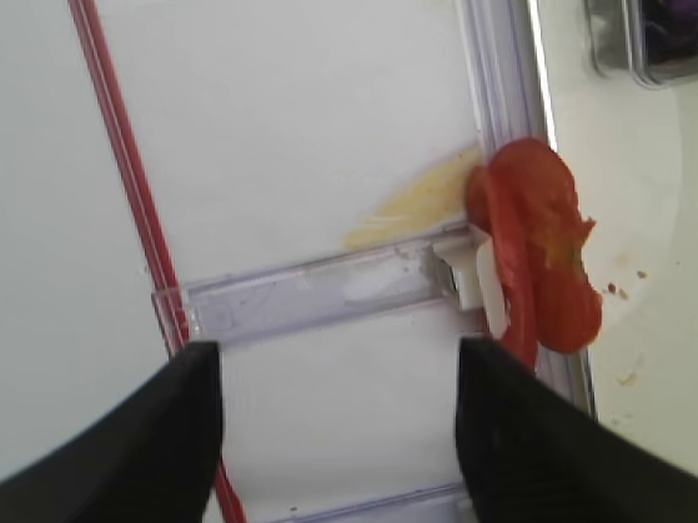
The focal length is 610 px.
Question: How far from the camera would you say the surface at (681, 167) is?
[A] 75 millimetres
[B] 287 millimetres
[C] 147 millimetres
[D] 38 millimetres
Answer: [B] 287 millimetres

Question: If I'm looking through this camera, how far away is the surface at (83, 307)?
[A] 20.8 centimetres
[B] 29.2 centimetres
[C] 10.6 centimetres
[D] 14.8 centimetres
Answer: [B] 29.2 centimetres

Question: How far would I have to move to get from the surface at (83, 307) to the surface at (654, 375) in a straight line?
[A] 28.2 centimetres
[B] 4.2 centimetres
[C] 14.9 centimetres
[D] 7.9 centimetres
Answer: [A] 28.2 centimetres

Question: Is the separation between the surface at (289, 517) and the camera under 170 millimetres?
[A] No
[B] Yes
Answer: [A] No

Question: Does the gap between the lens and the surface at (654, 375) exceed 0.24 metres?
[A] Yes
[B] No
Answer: [A] Yes

